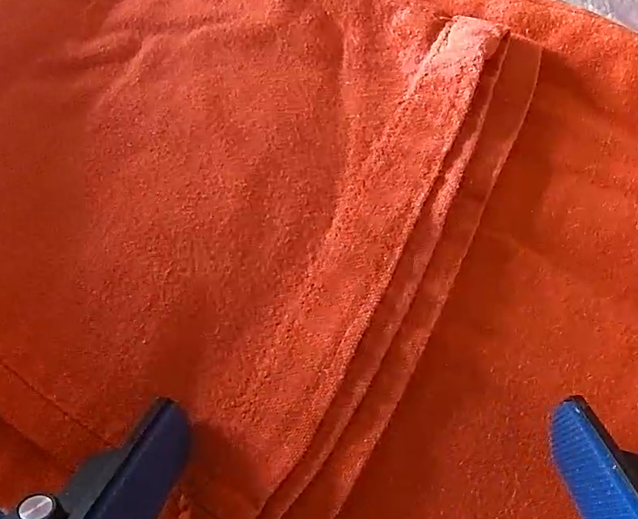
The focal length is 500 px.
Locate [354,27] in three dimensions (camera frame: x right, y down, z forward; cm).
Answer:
(1.1, -8.2, 16.3)

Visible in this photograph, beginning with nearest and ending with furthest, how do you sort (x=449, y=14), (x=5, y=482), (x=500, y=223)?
(x=5, y=482), (x=500, y=223), (x=449, y=14)

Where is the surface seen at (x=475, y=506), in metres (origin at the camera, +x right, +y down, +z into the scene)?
(0.038, 0.061, 0.109)

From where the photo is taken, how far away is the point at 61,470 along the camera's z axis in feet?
0.36

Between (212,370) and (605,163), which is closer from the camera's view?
(212,370)

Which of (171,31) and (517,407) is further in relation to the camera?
(171,31)

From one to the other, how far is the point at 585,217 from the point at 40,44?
0.21 metres

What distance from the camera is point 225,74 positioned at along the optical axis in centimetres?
15.6

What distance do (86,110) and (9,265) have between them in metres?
0.06

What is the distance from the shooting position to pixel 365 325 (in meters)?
0.12

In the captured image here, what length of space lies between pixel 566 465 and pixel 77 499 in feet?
0.34

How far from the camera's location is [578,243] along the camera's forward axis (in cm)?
13.6

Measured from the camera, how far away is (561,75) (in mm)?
155

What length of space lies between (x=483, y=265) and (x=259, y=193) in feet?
0.21

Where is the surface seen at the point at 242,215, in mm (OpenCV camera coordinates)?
(-21, -12, 135)

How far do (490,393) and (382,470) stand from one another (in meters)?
0.03

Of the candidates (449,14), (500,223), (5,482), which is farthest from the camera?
(449,14)

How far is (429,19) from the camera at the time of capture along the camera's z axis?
0.520 ft

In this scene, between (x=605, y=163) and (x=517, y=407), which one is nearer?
(x=517, y=407)

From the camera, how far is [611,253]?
0.14 metres

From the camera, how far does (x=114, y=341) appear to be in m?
0.12

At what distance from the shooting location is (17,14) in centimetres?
15.9

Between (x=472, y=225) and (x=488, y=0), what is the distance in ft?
0.31
